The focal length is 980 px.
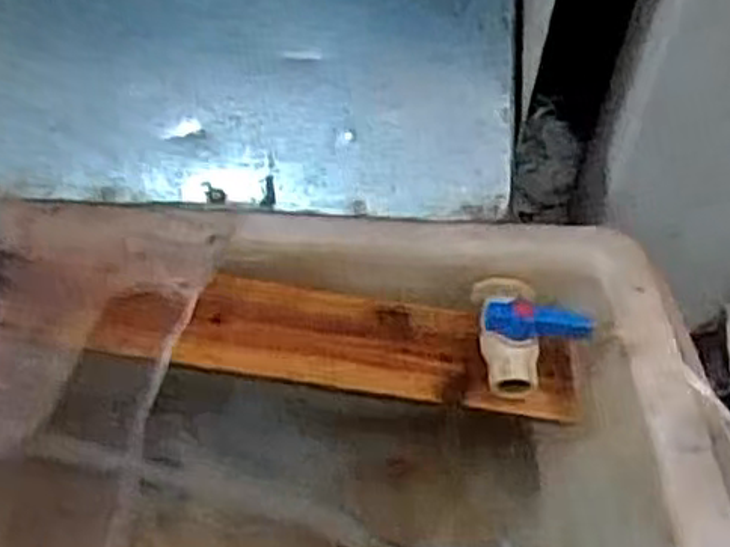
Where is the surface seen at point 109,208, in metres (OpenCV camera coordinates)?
(-0.194, -0.049, 0.741)

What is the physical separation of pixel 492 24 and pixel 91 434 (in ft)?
1.516

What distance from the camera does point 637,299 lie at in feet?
2.391

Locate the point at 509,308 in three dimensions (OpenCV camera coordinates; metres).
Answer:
(0.105, 0.025, 0.721)

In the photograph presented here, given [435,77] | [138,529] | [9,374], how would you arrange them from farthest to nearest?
[435,77], [138,529], [9,374]

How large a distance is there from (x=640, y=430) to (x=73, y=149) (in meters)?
0.481

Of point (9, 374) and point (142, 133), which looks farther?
point (142, 133)

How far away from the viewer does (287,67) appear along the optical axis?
0.791 meters

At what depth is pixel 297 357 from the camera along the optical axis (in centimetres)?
71.8

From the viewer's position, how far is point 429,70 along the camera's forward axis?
0.797m

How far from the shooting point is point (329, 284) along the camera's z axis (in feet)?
2.482

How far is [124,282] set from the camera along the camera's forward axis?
71.9 cm

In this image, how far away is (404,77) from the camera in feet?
2.603

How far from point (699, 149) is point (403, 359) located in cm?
29.8

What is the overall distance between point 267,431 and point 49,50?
1.148 ft

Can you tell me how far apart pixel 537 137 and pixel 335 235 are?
283 millimetres

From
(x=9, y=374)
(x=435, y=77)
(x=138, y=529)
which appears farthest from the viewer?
(x=435, y=77)

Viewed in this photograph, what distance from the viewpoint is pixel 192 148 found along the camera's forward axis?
0.779 metres

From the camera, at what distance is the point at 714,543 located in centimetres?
60.7

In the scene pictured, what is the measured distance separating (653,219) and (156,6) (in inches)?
18.06

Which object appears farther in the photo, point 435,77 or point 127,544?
point 435,77

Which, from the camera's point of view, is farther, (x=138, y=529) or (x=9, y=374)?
(x=138, y=529)

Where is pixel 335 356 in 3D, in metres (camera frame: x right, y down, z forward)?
(-0.022, 0.062, 0.728)
